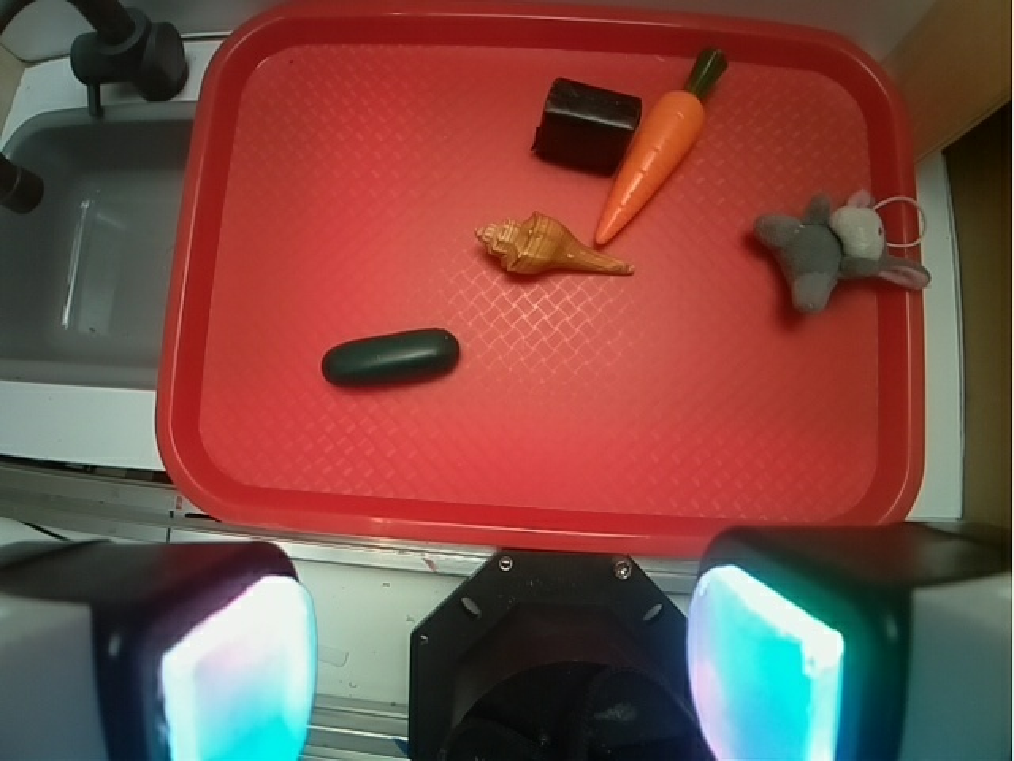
Tell me how far into the scene the grey plush mouse sits, measured from the camera. Report lengths in cm.
26.7 centimeters
depth of the red tray
Report lengths in cm.
30.9 centimeters
What is the maximum extent of the dark blue-grey capsule, in cm?
7.6 centimeters
how wide would u say the dark blue-grey capsule is
Report lengths in cm.
2.7 centimeters
gripper aperture needed for the black box, in cm?
4.7 centimeters
